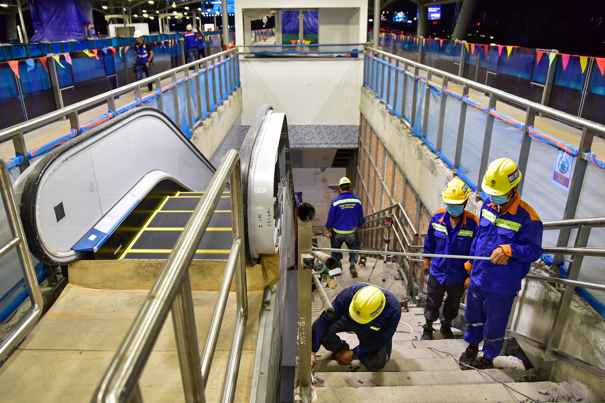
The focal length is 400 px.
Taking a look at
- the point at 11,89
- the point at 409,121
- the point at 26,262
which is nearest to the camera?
the point at 26,262

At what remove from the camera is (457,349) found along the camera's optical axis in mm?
4062

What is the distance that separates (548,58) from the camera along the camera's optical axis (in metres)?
7.70

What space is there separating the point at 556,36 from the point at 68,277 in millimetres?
25412

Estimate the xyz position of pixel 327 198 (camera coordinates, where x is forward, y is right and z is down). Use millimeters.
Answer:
(19889, 1247, -157)

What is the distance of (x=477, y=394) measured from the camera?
3.09 m

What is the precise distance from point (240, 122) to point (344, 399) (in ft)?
36.8

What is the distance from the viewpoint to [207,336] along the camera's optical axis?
143 centimetres

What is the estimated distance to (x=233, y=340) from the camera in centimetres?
189

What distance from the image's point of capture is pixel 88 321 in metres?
2.27

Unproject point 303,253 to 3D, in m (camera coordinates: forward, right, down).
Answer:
(2.31, 0.00, 0.30)

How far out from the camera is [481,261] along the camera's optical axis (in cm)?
328

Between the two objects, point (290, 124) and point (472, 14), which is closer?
point (290, 124)

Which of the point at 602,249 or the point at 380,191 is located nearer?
the point at 602,249

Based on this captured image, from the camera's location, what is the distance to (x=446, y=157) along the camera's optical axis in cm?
555

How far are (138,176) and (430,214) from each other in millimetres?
4255

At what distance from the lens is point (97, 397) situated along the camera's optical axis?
26.1 inches

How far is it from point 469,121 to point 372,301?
2.53m

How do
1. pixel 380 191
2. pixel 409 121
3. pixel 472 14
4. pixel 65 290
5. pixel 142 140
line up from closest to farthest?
pixel 65 290 → pixel 142 140 → pixel 409 121 → pixel 380 191 → pixel 472 14

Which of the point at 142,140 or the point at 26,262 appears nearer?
the point at 26,262

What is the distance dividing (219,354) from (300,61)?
40.5ft

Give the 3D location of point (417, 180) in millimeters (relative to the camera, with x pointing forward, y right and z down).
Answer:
(6670, 1913, -348)

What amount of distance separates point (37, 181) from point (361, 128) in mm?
12192
